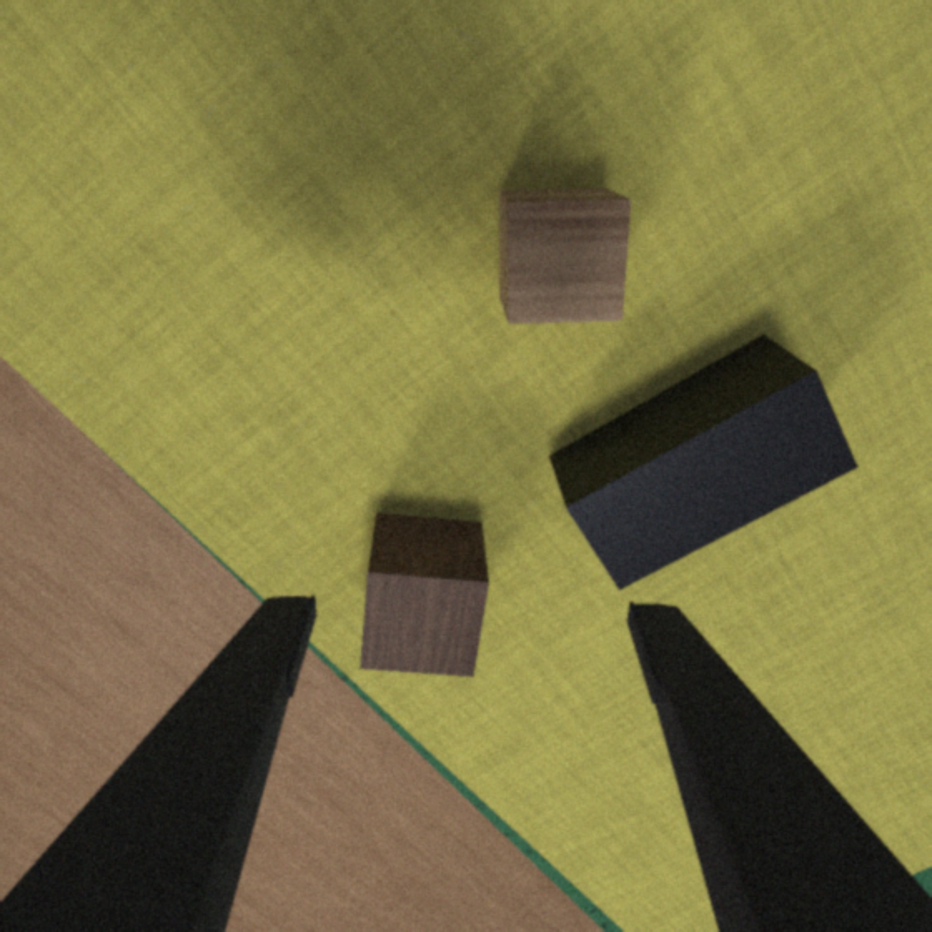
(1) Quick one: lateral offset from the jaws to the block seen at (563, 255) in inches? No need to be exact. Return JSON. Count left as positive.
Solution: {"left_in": -1}
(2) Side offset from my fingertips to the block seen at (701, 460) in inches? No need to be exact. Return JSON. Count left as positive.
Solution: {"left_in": -3}
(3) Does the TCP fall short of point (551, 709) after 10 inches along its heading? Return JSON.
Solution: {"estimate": false}
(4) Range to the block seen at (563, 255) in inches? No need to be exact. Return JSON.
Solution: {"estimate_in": 8}
